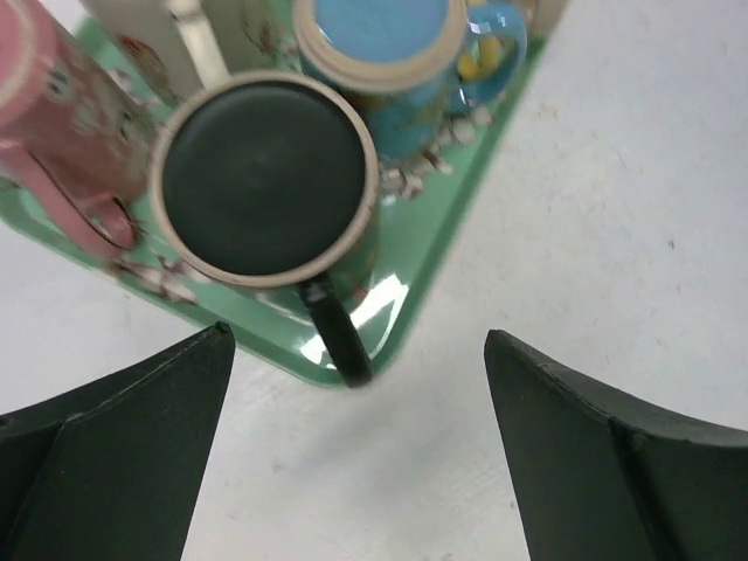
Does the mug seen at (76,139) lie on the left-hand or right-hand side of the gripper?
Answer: left
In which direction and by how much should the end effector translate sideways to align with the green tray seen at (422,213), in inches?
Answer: right 1.5
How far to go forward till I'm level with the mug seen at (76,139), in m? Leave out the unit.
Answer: 0.131
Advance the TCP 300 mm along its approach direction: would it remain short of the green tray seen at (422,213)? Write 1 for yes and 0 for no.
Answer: 0
